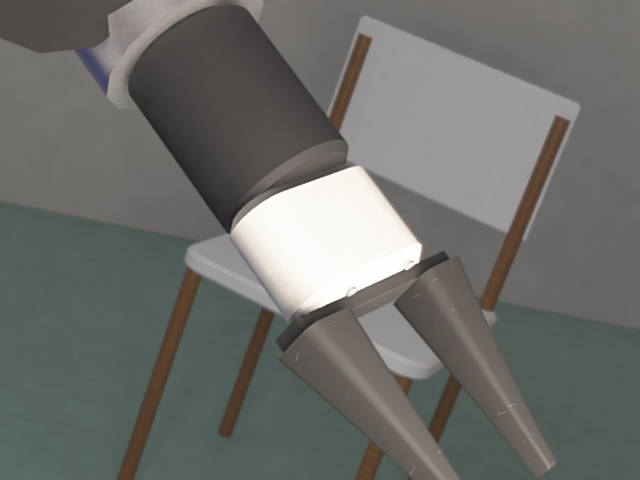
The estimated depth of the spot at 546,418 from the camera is 3.210 meters.
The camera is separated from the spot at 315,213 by 0.489 meters.
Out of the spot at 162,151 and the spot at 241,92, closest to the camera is the spot at 241,92.
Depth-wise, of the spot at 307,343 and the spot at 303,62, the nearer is the spot at 307,343.
